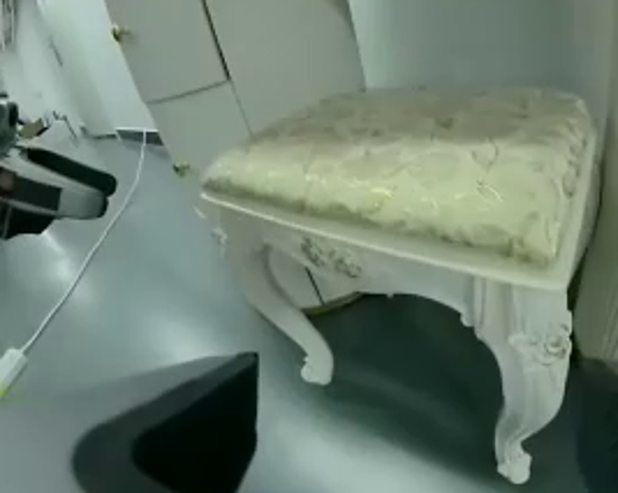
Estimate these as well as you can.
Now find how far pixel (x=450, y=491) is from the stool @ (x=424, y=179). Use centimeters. Around 43.8 centimeters.
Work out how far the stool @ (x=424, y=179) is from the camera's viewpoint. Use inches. Around 8.5 inches.
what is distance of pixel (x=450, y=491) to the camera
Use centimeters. Around 40.9 centimeters.
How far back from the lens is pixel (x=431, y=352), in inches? Around 22.7 inches.
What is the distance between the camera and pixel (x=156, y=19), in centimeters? Around 42.2 centimeters.
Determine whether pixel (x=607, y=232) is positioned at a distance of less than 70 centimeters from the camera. Yes.
